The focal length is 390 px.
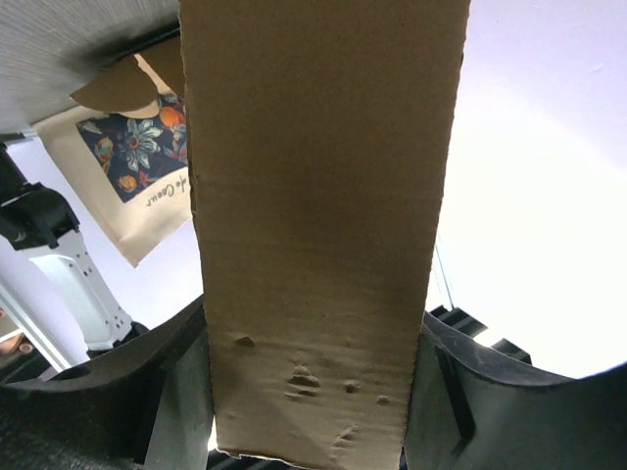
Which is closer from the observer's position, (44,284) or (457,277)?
(44,284)

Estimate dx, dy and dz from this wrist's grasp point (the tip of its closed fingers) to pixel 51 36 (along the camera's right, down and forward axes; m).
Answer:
(-0.147, -0.133, 0.068)

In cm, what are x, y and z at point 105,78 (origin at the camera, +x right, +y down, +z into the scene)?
(-15.7, -11.9, 28.7)

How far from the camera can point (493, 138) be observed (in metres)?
0.75

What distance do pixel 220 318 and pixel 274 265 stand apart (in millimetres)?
21

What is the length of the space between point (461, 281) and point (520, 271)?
283 millimetres

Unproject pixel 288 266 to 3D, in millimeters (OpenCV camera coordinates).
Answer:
(-6, 7, 88)

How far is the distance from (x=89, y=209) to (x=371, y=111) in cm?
59.1

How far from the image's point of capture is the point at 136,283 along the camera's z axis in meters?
0.87

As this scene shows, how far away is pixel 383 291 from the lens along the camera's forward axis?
0.289ft

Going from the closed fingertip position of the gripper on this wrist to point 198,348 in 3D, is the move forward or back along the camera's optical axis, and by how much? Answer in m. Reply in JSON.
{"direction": "back", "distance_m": 0.058}

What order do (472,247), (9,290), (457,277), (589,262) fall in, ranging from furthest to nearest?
(457,277) > (472,247) > (9,290) > (589,262)

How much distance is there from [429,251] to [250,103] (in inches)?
1.89

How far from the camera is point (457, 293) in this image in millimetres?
1210

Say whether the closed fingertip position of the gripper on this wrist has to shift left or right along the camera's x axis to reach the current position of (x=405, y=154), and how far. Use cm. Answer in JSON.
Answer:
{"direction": "right", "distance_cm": 2.1}

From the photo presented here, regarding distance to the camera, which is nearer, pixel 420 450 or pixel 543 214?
pixel 420 450

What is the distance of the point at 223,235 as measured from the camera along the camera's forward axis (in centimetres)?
8.6

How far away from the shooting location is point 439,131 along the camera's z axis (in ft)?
0.24

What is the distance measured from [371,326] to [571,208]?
2.350ft

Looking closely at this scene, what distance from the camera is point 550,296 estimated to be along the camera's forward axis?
2.683ft

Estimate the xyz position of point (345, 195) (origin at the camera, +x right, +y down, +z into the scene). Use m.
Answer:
(0.006, -0.009, 0.080)

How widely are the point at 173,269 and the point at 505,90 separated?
2.521 ft

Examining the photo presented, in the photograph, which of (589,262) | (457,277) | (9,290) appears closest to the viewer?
(589,262)

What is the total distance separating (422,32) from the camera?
0.07 metres

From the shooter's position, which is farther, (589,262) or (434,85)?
(589,262)

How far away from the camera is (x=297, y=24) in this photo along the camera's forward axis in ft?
0.23

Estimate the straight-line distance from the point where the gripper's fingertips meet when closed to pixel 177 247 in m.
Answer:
0.79
